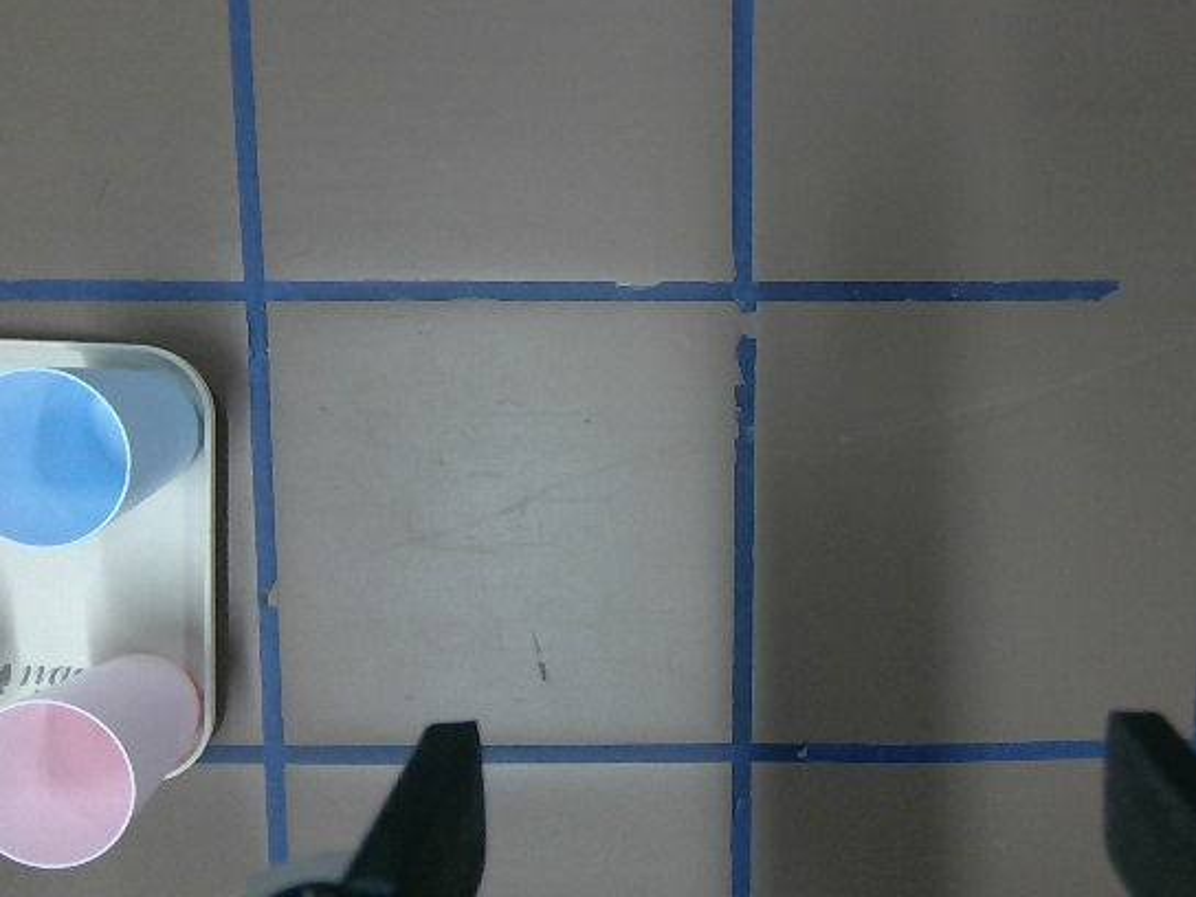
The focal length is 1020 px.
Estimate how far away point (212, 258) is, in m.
0.50
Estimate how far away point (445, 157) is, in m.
0.49
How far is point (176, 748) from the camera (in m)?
0.49
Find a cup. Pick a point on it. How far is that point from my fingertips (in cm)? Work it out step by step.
Where the fingertips would meet: at (788, 739), depth ≈ 16.0 cm
Cup: at (56, 777), depth ≈ 47.4 cm
Forward = object depth − fingertip depth = 47.4 − 16.0 = 31.4 cm
Right of the fingertips ≈ -31.8 cm
Down from the fingertips ≈ 13.1 cm
Straight-line distance = √(forward² + right² + down²) = √(31.4² + (-31.8)² + 13.1²) = 46.6 cm
